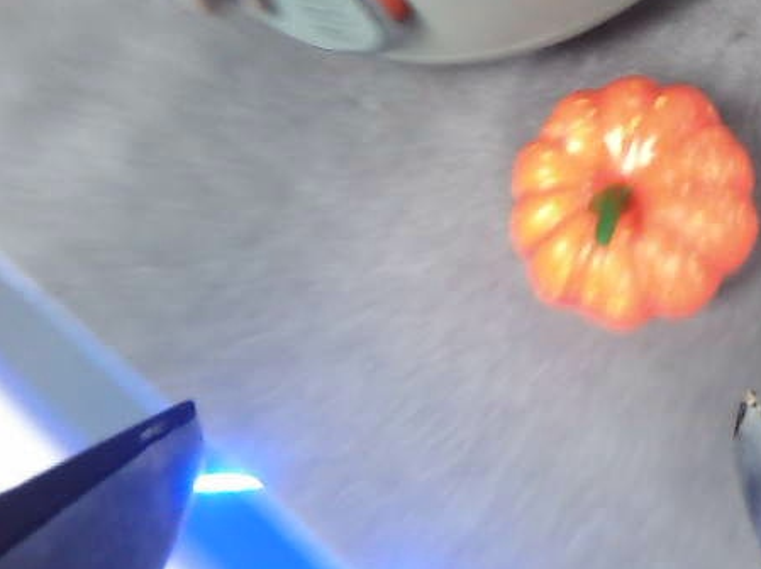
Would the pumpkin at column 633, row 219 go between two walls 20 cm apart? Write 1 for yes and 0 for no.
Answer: 1
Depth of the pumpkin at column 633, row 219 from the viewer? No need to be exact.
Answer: About 0.24 m.
